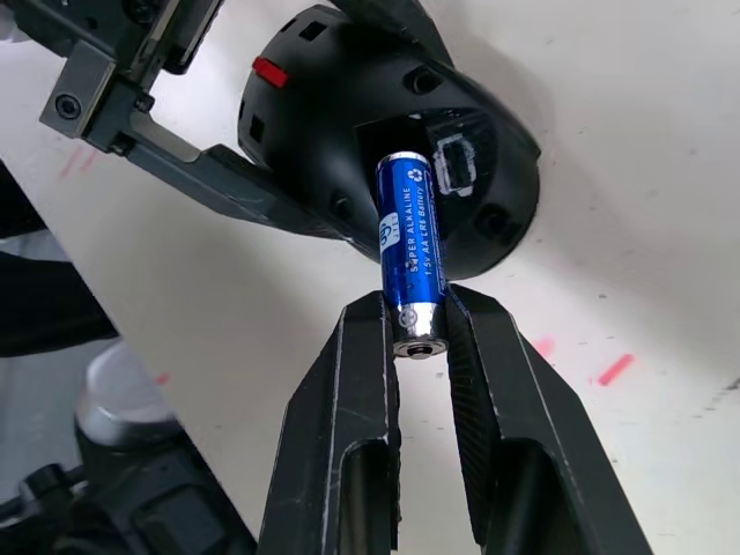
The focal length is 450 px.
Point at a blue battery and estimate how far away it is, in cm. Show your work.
Location: (411, 237)
Edges: (380, 258), (441, 252)
Size in pixels = √((441 − 380)² + (258 − 252)²) = 61 px
Real size ≈ 1.4 cm
Distance from the camera = focal length × real size / size in pixels = 450 × 1.4 / 61 = 10.3 cm
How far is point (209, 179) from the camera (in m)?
0.127
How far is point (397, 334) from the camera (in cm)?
9.1
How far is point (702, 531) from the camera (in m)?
0.113
